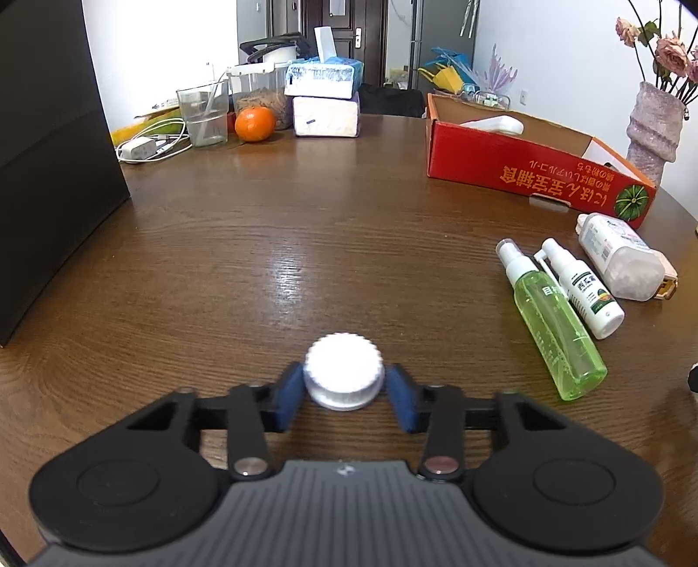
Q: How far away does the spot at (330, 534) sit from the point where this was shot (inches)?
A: 1.6 inches
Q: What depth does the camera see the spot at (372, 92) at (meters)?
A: 1.562 meters
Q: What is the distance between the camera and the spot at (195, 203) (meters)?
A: 0.313 meters
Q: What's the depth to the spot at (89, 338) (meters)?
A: 0.180 meters
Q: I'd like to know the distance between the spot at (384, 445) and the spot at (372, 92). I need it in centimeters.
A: 184.4 centimeters
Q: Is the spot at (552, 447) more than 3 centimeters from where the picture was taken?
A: Yep
